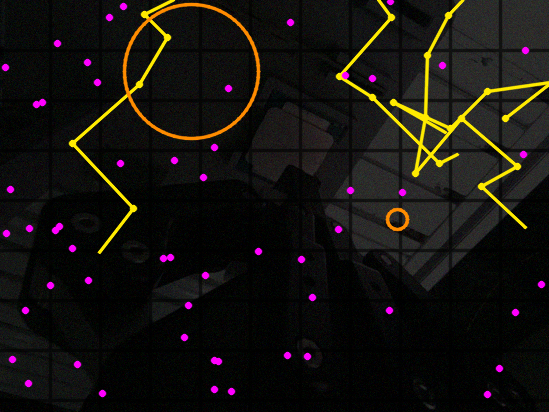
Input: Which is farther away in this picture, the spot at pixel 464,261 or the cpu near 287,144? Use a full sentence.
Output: Of the spot at pixel 464,261 and the cpu near 287,144, the more remote from the camera is the spot at pixel 464,261.
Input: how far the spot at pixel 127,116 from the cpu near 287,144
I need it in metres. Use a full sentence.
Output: The direct distance between the spot at pixel 127,116 and the cpu near 287,144 works out to 0.101 metres.
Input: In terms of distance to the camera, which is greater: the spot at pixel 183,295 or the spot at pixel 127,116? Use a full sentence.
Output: Checking the spot at pixel 183,295 against the spot at pixel 127,116, the farther from the camera turns out to be the spot at pixel 183,295.
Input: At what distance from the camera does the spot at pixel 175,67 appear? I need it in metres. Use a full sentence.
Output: From the lens, the spot at pixel 175,67 is about 0.195 metres away.
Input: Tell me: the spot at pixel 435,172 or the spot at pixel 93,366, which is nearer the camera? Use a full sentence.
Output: Of the spot at pixel 435,172 and the spot at pixel 93,366, the lower depth value goes to the spot at pixel 93,366.
